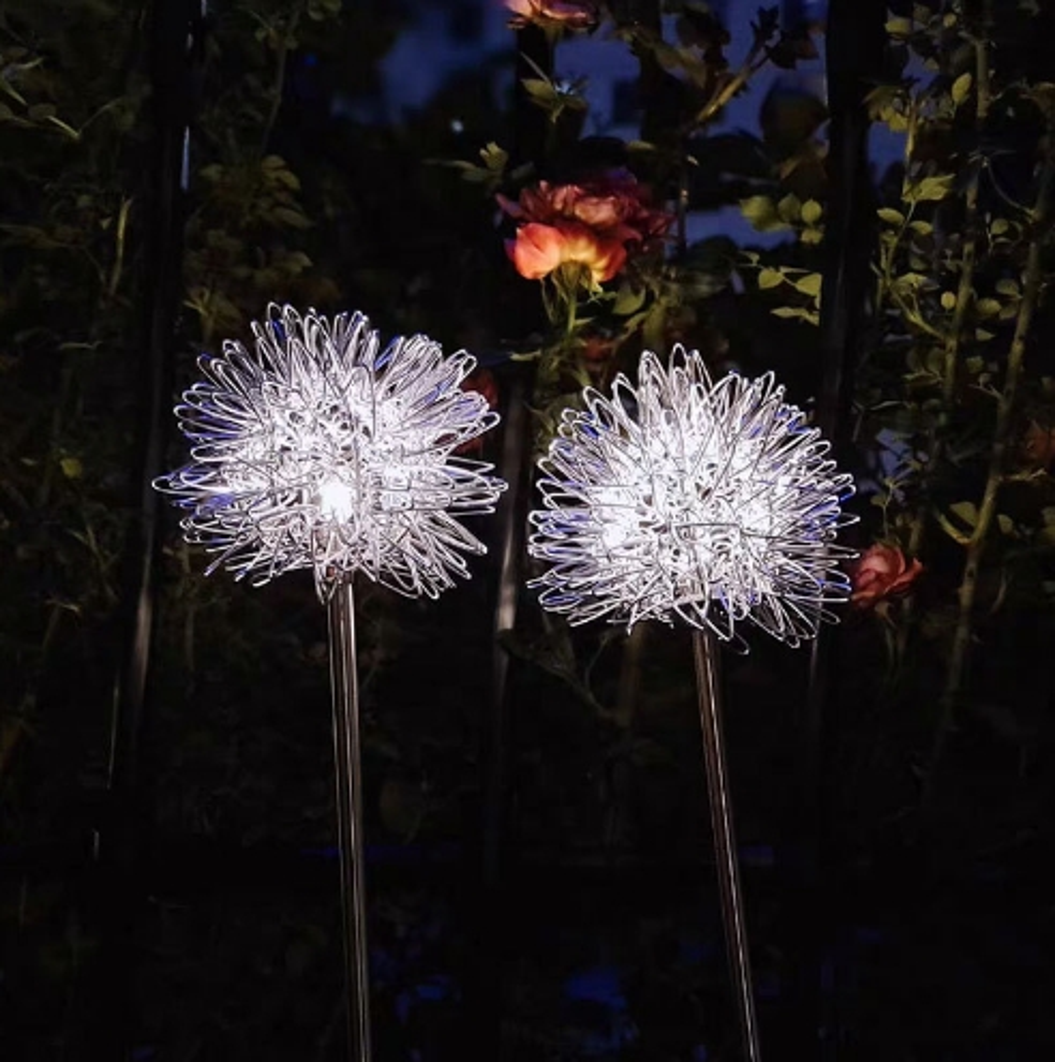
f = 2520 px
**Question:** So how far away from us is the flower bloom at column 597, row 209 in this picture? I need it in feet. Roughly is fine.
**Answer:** approximately 4 ft

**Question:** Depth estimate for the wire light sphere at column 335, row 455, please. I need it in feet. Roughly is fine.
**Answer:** approximately 4 ft

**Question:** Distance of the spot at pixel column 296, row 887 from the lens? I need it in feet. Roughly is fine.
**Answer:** approximately 5 ft

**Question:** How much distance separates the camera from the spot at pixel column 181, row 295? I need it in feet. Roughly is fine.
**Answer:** approximately 5 ft

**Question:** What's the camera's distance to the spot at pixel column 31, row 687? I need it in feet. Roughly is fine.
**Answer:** approximately 5 ft

